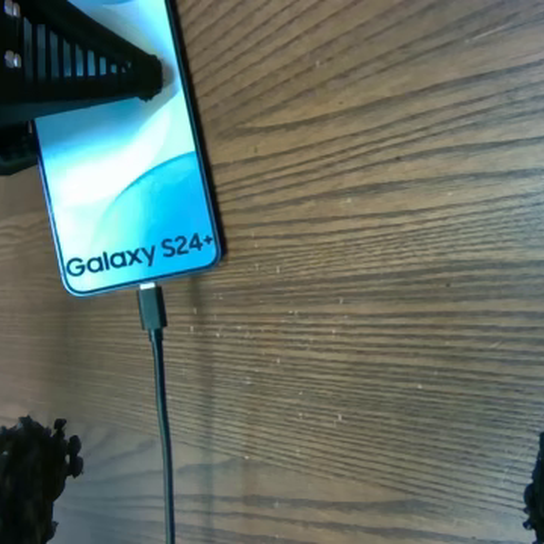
- In the gripper's own frame, what is the left/right and up/down move toward the phone in centimetres?
- 9.0 centimeters left; 1.4 centimeters up
- How far should the end effector advance along its axis to be level with the phone in centimetres?
- 16.7 centimeters
